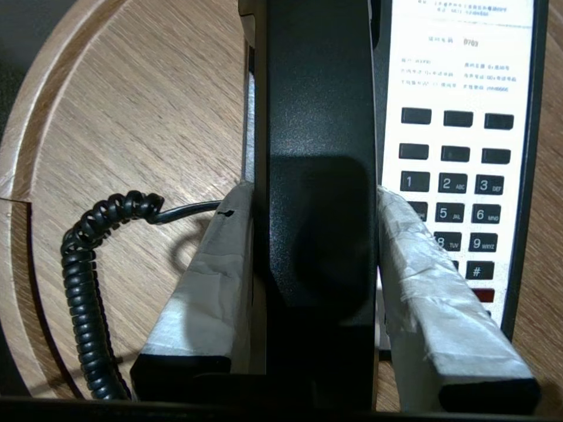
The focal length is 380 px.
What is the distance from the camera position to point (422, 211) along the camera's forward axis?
19.0 centimetres

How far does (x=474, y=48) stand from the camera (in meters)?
0.186

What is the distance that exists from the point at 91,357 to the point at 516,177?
0.801 feet

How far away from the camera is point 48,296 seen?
215 mm

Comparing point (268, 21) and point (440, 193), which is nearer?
point (268, 21)

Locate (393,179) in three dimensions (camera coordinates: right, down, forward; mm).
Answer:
(55, -15, 186)

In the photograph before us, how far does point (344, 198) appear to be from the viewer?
0.092m

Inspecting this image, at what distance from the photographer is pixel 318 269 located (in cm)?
9.1

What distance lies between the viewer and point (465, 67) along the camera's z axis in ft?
0.610

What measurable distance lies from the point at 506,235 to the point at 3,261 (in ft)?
0.887

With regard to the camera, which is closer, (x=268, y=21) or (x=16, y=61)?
(x=268, y=21)

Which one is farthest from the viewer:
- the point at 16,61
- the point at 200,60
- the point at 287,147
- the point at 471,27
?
the point at 16,61

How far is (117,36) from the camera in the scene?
0.225m

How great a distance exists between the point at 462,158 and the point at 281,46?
13.4 centimetres

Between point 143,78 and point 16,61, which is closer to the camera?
point 143,78

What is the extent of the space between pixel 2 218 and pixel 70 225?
3.5 cm

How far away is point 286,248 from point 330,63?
0.148ft

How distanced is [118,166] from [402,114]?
159 mm

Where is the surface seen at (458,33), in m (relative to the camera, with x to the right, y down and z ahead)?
(0.085, -0.085, 0.184)

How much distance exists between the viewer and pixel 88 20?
0.726 feet

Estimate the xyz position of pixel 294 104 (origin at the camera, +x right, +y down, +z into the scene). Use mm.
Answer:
(3, -25, 90)

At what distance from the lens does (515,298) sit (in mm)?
203

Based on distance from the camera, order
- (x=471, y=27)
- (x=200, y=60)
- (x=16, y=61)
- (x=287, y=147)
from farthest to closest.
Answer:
(x=16, y=61)
(x=200, y=60)
(x=471, y=27)
(x=287, y=147)
